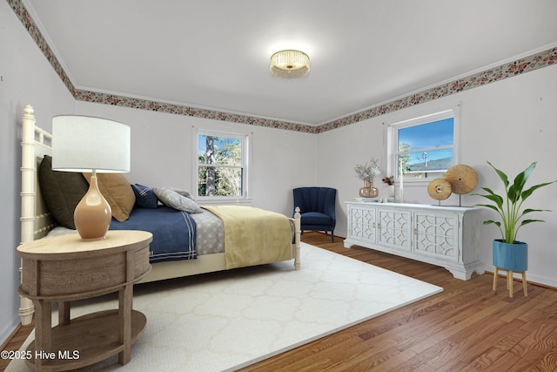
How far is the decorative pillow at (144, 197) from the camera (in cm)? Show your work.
Edge pixels: (130, 185), (157, 207)
Real size: about 40.7 cm
Apparent size = sqrt((157 - 130)^2 + (207 - 185)^2) = 35 px
Focal length: about 260 px
Distance from the camera = focal length * real size / apparent size = 260 * 40.7 / 35 = 302.3 cm
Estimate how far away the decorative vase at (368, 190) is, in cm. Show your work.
Edge pixels: (359, 191), (378, 191)
Real size: about 32.6 cm
Apparent size = 378 - 359 = 19 px
Distance from the camera = focal length * real size / apparent size = 260 * 32.6 / 19 = 446.1 cm
